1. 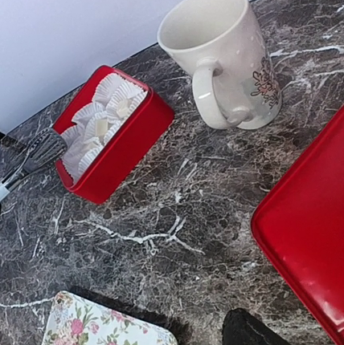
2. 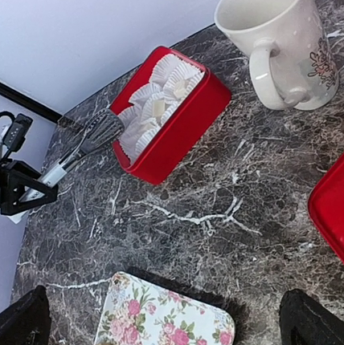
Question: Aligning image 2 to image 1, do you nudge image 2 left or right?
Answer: left

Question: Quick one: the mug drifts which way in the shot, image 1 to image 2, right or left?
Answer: right

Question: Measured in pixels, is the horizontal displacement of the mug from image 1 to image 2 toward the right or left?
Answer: right

